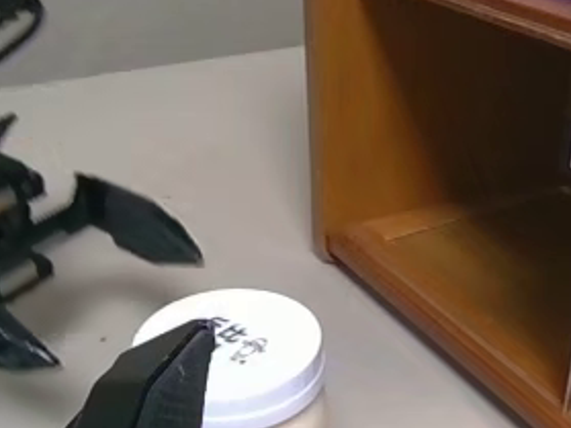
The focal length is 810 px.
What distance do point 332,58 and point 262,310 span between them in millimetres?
175

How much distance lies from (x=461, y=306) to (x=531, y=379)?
60mm

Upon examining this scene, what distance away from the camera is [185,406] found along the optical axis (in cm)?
9.6

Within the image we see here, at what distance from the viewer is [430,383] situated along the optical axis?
0.349 m

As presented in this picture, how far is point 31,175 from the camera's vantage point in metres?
0.341

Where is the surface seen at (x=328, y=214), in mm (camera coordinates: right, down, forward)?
(23, 0, 417)

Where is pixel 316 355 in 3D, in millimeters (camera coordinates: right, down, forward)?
(9, 40, 227)

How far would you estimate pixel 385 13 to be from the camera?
15.14 inches

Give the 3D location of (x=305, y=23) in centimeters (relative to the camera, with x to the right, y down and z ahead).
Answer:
(1.1, -8.8, 38.7)

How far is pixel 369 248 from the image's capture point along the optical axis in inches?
15.88

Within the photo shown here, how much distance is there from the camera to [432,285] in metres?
0.373

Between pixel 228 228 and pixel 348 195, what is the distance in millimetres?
89

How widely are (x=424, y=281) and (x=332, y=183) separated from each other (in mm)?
71

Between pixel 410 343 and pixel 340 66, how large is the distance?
0.134m

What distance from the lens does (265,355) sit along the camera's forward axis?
0.226 metres

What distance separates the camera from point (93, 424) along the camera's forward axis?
0.080 m

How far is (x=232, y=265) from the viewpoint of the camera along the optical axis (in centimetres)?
44.1
